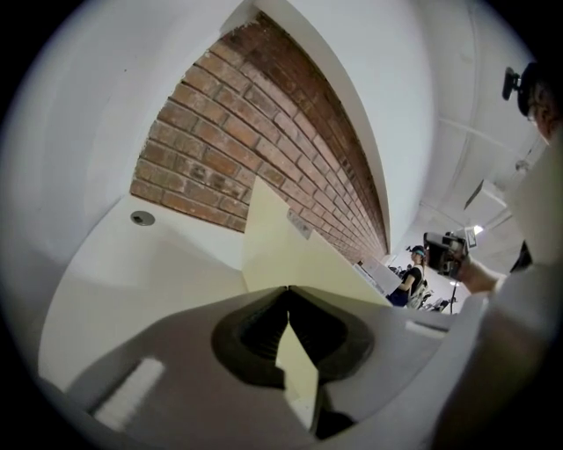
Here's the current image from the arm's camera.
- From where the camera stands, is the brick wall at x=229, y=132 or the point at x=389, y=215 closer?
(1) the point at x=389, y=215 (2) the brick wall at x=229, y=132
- 2
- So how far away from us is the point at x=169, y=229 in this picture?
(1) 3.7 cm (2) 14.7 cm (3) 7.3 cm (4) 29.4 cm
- 4
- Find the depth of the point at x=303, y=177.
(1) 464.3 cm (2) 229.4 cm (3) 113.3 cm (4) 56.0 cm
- 4
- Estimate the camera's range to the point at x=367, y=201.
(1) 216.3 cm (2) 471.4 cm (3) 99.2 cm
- 3
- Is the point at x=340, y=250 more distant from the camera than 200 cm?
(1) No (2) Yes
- 1
